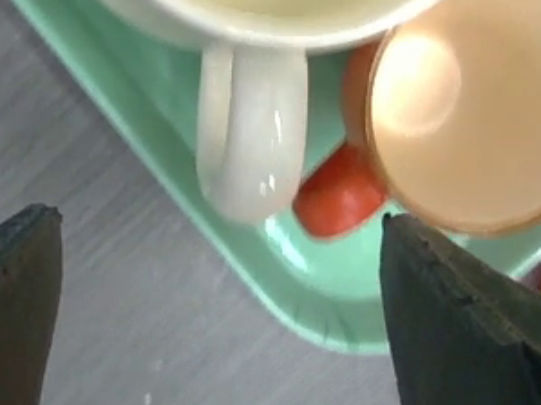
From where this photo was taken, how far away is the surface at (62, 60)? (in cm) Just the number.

20.4

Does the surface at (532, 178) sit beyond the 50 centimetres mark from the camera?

Nope.

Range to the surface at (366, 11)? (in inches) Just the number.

6.0

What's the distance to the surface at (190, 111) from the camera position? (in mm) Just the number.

228

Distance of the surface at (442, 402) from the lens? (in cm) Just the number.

10.8

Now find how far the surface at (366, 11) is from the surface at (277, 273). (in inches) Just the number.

4.3

